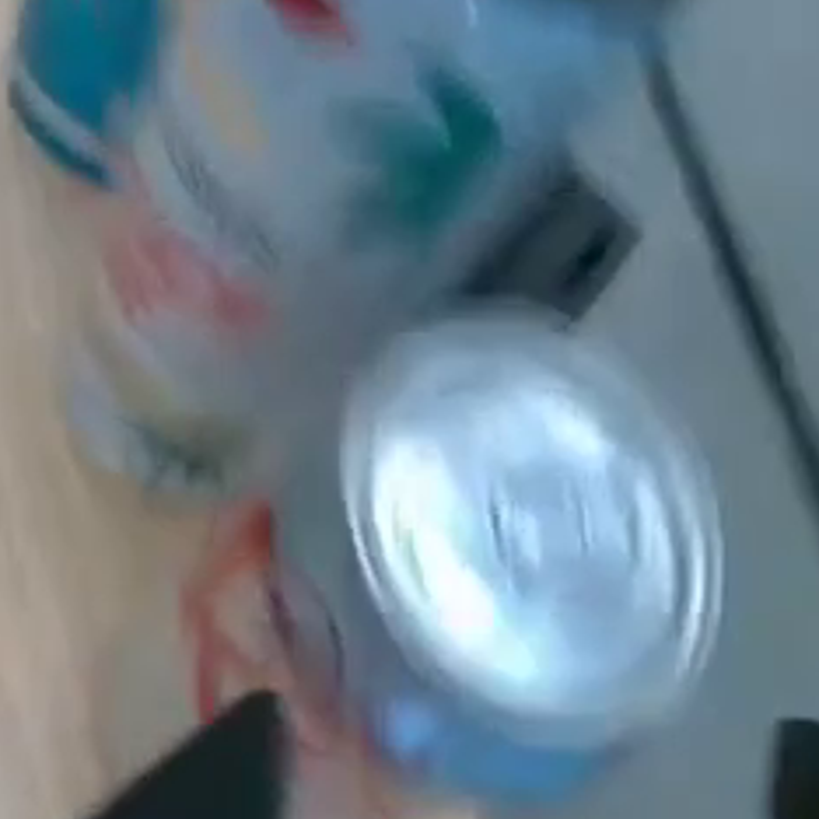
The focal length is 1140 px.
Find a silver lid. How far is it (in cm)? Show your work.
Pixel: (526, 488)
Edge pixels: (488, 316), (582, 740)
Size in the image = √((582 - 488)² + (740 - 316)²) = 434 px
Actual size ≈ 5.5 cm
Distance = focal length × actual size / size in the image = 1140 × 5.5 / 434 = 14.4 cm
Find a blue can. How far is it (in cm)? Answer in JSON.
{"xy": [92, 26], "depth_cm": 22.2}
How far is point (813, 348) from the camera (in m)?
1.91
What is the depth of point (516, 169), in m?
0.15
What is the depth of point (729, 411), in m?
1.77
